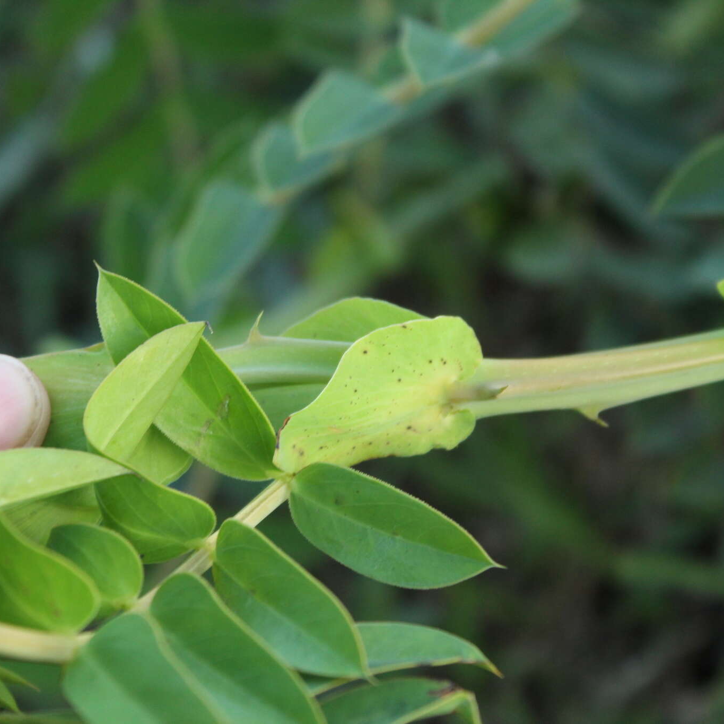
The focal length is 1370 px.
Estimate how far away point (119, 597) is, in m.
0.239
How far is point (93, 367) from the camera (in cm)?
26.4
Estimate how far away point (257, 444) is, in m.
0.254
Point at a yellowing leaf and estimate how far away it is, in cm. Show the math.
Position in the image: (387, 398)
Edge pixels: (277, 464), (477, 343)
Span in the image = sqrt((477 - 277)^2 + (464 - 343)^2) = 234 px
True span: about 4.3 cm
Distance from the camera = focal length * true span / span in the image = 1370 * 4.3 / 234 = 25.2 cm
